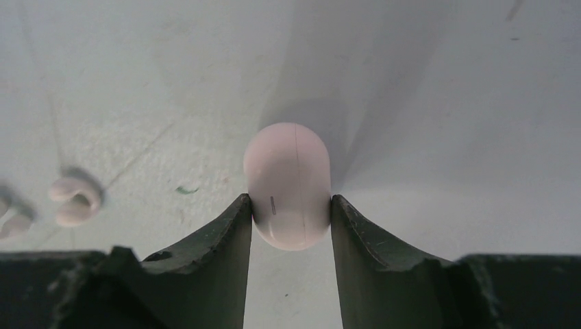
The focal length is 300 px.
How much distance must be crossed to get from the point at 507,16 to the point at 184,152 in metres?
0.157

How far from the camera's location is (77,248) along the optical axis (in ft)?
0.612

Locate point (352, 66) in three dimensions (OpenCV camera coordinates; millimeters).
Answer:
(26, -44, 130)

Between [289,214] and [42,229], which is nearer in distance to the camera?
[289,214]

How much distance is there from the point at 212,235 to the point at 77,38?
0.367ft

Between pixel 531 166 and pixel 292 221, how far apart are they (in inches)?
4.91

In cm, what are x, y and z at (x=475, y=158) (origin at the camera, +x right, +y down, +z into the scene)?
(9.2, -0.3, 14.8)

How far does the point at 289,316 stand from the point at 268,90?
0.158 meters

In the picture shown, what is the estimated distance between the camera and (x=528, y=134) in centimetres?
14.1

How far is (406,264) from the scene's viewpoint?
6.4 centimetres

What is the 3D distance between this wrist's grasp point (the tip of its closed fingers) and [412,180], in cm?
6.4

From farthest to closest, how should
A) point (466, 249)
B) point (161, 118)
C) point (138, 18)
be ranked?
1. point (466, 249)
2. point (161, 118)
3. point (138, 18)

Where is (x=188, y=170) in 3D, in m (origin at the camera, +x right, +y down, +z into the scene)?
(-0.056, 0.003, 0.157)

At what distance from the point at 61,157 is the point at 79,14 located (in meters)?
0.076

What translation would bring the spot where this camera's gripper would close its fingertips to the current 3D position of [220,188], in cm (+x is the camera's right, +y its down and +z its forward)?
(-3.9, -0.5, 1.2)

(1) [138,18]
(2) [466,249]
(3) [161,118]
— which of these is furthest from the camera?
(2) [466,249]

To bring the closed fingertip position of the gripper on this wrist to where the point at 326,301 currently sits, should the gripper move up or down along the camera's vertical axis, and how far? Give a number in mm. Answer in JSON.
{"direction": "down", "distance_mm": 75}

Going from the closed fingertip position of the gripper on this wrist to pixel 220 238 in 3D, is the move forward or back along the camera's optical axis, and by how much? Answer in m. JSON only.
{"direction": "back", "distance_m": 0.060}

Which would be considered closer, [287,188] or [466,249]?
[287,188]

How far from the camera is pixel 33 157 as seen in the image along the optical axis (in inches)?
6.20

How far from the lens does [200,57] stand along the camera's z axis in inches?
5.17

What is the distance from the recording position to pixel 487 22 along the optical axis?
0.120 m

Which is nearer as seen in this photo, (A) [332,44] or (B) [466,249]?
(A) [332,44]

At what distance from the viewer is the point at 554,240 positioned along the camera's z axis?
0.553 feet

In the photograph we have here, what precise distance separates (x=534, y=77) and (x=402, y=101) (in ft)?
0.188

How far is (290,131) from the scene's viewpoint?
133 millimetres

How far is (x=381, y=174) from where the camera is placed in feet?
0.505
